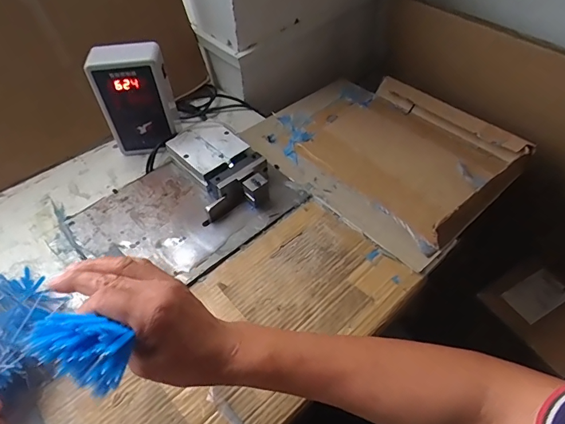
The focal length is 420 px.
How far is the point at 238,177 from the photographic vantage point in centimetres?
64.2

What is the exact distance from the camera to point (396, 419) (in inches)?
14.16

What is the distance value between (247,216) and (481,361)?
14.96 inches

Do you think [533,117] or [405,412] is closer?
[405,412]

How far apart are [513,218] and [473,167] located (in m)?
0.20

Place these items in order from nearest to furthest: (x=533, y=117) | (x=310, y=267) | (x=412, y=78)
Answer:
(x=310, y=267), (x=533, y=117), (x=412, y=78)

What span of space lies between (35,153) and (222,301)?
0.47m

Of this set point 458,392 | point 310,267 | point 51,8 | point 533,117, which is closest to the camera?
point 458,392

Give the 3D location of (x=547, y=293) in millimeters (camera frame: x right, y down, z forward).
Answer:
(564, 174, 887)

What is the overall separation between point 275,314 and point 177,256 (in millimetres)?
168

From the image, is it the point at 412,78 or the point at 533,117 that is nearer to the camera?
the point at 533,117

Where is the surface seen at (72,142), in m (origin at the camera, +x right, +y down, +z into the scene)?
(-0.388, -0.129, 0.770)

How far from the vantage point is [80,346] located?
0.28 meters

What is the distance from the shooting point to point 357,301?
551 millimetres

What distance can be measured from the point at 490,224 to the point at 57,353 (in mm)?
823

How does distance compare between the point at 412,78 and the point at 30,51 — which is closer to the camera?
the point at 30,51

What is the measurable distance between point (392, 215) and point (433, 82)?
423mm

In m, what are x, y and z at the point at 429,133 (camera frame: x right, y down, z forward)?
(0.279, -0.149, 0.790)

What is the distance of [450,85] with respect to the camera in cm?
87.6

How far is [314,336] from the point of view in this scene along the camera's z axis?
37.3 cm

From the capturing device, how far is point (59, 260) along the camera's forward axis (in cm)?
62.0

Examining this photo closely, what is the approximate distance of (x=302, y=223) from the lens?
63.6cm

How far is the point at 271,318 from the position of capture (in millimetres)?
536
